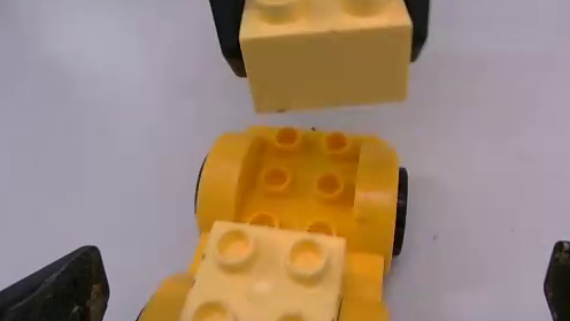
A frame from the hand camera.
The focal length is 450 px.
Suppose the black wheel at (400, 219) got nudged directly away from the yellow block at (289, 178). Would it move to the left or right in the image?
right
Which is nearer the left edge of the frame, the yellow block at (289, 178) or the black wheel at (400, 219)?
the yellow block
